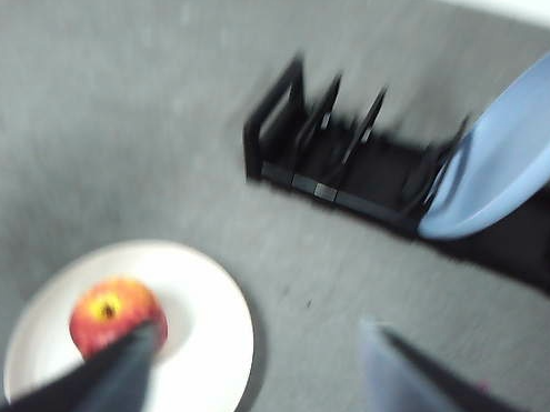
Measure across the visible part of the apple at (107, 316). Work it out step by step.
Actual size ≈ 7.0 cm
Endpoints: (69, 323), (161, 308)
Size in the image = √((161 − 69)² + (323 − 308)²) = 93 px
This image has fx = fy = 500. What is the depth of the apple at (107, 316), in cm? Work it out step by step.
Depth = focal length × actual size ÷ size in the image = 500 × 7.0 ÷ 93 = 37.6 cm
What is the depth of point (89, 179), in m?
0.544
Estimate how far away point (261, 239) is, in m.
0.500
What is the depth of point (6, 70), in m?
0.648
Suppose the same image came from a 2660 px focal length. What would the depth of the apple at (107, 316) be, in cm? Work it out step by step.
Depth = focal length × actual size ÷ size in the image = 2660 × 7.0 ÷ 93 = 200.2 cm
